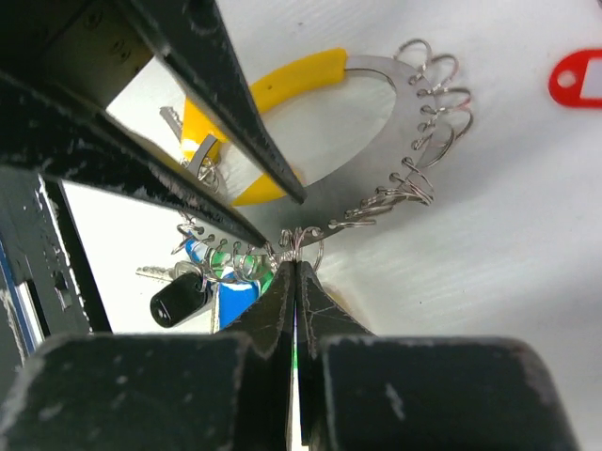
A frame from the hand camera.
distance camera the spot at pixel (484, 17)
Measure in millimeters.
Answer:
156 mm
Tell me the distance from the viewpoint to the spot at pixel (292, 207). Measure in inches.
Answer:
6.9 in
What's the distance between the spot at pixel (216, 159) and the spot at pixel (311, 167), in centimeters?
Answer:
5.6 cm
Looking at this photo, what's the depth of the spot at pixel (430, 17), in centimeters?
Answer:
16.4 cm
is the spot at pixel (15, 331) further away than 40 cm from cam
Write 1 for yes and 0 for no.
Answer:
0
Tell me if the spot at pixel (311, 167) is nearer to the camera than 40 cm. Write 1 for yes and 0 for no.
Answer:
1
